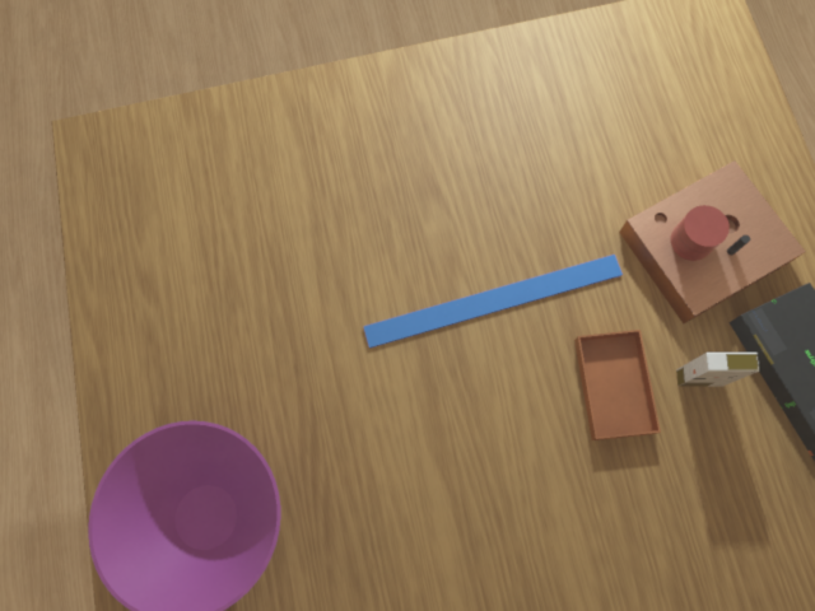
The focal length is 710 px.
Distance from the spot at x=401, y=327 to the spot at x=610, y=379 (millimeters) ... 213
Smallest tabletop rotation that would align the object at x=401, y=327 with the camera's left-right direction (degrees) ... 16
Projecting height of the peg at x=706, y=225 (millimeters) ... 40
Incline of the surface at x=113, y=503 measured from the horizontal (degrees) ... 51
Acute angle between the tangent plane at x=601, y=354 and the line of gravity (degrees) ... 90
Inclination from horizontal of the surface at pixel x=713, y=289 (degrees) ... 0
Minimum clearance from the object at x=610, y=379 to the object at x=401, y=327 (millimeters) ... 51
